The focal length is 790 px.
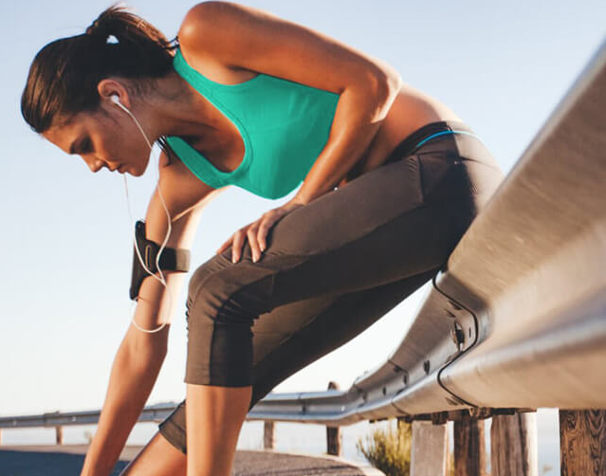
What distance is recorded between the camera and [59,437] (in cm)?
1647

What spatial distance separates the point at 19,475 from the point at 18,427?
8.23 meters

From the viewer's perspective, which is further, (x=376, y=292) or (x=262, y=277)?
(x=376, y=292)

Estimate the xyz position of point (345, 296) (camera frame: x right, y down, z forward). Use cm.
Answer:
(14, 19, 261)

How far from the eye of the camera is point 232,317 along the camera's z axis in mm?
2226

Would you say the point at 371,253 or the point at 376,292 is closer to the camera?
the point at 371,253

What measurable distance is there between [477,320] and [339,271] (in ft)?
1.25

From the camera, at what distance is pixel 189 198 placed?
3048 millimetres

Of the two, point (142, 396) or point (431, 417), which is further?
point (431, 417)

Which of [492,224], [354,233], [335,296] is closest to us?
[492,224]

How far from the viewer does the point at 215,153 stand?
2.86m

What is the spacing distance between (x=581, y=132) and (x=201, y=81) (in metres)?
1.68

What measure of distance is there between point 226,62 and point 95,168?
69 cm

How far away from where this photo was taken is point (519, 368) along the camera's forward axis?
139 centimetres

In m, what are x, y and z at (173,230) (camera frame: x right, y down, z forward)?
(-0.52, -0.03, 3.12)

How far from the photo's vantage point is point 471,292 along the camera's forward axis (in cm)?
202

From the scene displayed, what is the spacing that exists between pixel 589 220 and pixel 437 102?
1433 millimetres

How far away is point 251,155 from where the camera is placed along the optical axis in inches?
99.6

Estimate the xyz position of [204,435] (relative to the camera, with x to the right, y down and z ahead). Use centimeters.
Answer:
(-28, 56, 223)

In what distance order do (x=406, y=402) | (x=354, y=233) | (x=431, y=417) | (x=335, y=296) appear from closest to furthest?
1. (x=354, y=233)
2. (x=335, y=296)
3. (x=406, y=402)
4. (x=431, y=417)

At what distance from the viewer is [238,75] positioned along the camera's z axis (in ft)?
8.01

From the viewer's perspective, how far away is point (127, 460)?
10526mm

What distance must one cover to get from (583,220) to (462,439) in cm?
589
